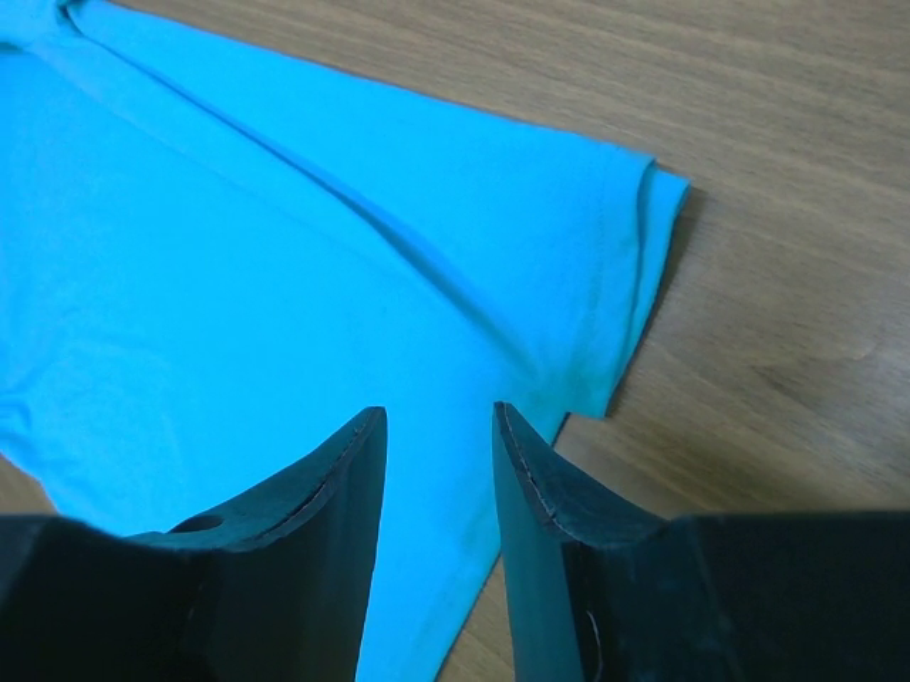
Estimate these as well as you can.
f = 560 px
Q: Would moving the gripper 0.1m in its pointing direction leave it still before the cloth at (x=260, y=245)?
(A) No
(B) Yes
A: B
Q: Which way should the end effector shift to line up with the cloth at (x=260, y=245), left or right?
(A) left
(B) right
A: A
